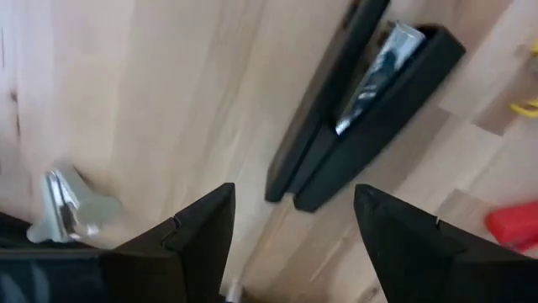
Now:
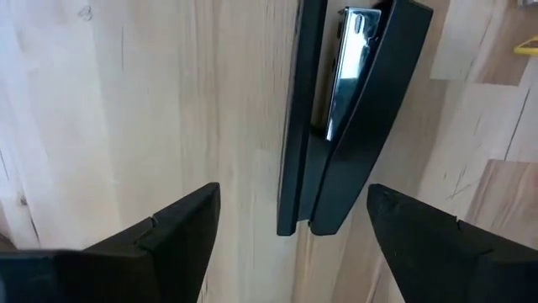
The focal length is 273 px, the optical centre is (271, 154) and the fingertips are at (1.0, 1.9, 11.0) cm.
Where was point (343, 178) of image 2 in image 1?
[338, 167]
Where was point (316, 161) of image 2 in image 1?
[320, 147]
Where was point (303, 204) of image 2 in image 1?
[296, 181]
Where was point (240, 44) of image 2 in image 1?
[287, 16]
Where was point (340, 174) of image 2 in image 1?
[336, 164]
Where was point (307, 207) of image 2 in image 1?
[298, 183]
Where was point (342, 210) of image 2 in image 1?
[325, 195]
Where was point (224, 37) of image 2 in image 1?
[274, 5]
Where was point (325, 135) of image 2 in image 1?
[335, 128]
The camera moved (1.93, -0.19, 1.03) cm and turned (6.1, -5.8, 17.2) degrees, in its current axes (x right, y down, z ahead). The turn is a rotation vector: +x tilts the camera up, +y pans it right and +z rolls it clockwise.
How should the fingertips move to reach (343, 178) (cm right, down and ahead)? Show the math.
Match in image 1: (338, 167)
Lens distortion: small
Corrected for the turn = (338, 167) rotated by (-6.1, 5.8, -17.2) degrees = (374, 171)
Parallax in x = 374 - 343 = 31 px
Pixels from centre = 374 - 271 = 103 px
Depth = (focal length · move right - pixels from centre · move ahead) / parallax = (273 · 1.93 - 103 · 1.03) / 31 = (526.89 - 106.09) / 31 = 420.8 / 31 = 13.6 cm
Right of the camera = (x - centre x) · depth / focal length = (343 - 271) · 13.6 / 273 = 3.6 cm
Down from the camera = (y - centre y) · depth / focal length = (178 - 154) · 13.6 / 273 = 1.2 cm
From the fingertips = (right, down, depth) - fingertips = (3.6, 1.2, 13.6) - (1.0, 1.9, 11.0) = (2.6, -0.7, 2.6) cm
Would the fingertips close on that exact spot? no
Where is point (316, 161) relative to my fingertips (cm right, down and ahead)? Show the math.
Match in image 1: (320, 147)
Lens distortion: small
Corrected for the turn = (320, 147) rotated by (-6.1, 5.8, -17.2) degrees = (349, 157)
Parallax in x = 349 - 316 = 33 px
Pixels from centre = 349 - 271 = 78 px
Depth = (focal length · move right - pixels from centre · move ahead) / parallax = (273 · 1.93 - 78 · 1.03) / 33 = (526.89 - 80.34) / 33 = 446.55 / 33 = 13.5 cm
Right of the camera = (x - centre x) · depth / focal length = (316 - 271) · 13.5 / 273 = 2.2 cm
Down from the camera = (y - centre y) · depth / focal length = (161 - 154) · 13.5 / 273 = 0.3 cm
From the fingertips = (right, down, depth) - fingertips = (2.2, 0.3, 13.5) - (1.0, 1.9, 11.0) = (1.2, -1.6, 2.5) cm
Would the fingertips close on that exact spot? no
